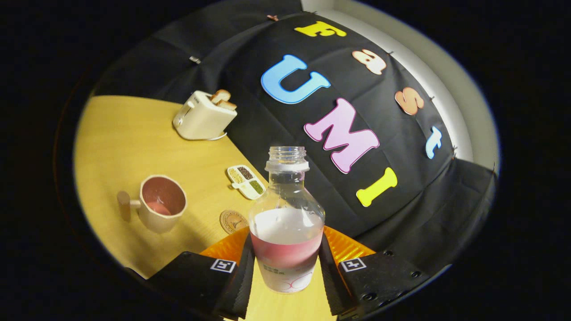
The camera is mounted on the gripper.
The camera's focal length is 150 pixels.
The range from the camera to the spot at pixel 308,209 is 9.9 cm.
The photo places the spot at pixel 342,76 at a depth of 61.4 cm.
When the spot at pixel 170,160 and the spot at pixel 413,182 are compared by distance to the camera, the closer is the spot at pixel 170,160.
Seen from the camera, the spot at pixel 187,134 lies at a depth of 39.6 cm.
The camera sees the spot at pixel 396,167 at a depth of 70.0 cm.
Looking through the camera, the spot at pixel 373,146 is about 68.5 cm away.
